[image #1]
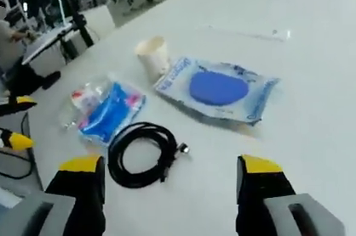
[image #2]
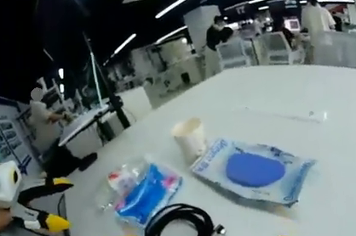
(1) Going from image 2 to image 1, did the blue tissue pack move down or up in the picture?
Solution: up
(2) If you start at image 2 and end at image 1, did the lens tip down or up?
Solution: down
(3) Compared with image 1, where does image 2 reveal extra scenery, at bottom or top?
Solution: top
